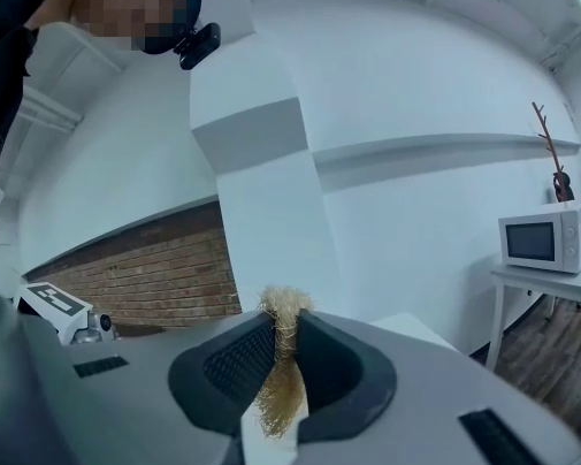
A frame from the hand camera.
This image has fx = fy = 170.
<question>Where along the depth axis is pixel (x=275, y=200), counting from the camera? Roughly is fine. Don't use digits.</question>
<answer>Sixty-four centimetres</answer>
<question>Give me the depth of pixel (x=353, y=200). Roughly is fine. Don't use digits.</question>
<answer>Seventy-nine centimetres</answer>
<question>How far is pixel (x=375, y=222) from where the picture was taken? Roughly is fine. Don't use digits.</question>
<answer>Seventy-eight centimetres</answer>
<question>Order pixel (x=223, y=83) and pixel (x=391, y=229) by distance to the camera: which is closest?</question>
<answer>Pixel (x=223, y=83)</answer>
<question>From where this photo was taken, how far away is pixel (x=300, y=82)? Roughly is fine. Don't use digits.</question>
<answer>Sixty-five centimetres</answer>
